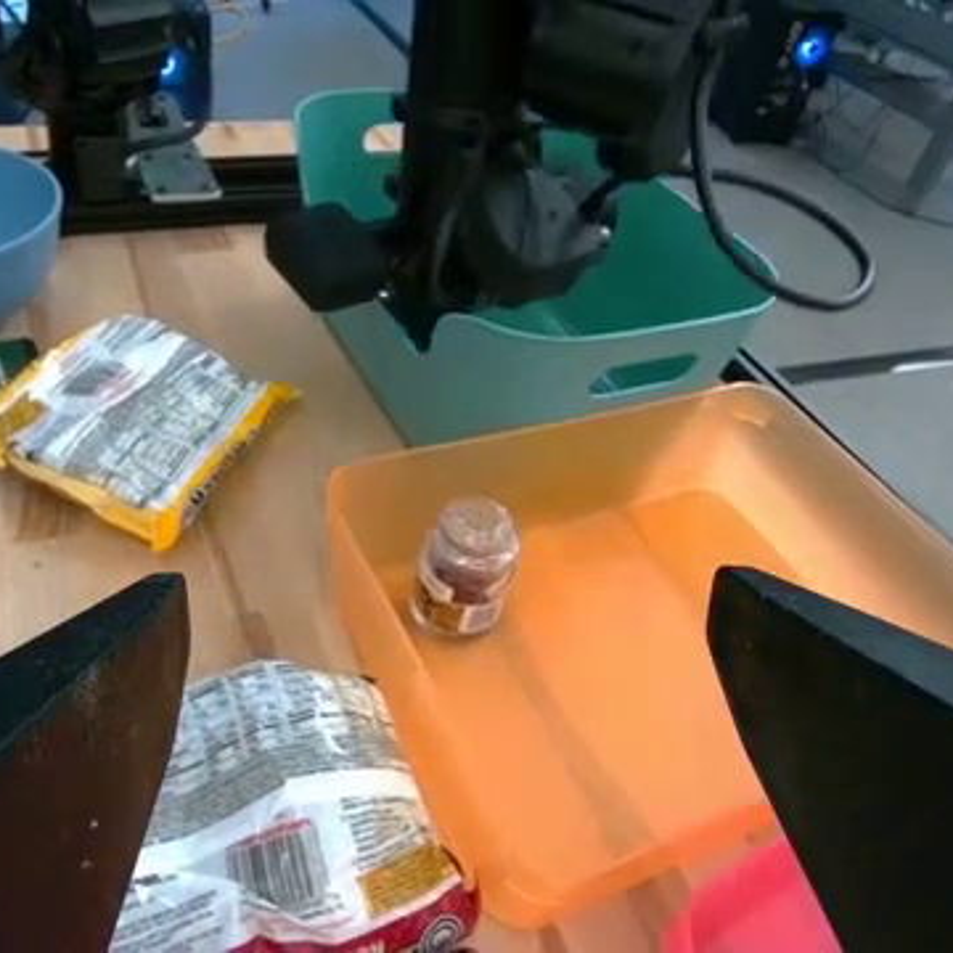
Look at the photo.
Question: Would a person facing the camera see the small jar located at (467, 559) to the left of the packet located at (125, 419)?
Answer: yes

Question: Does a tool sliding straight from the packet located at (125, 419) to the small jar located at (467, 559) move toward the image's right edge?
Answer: yes

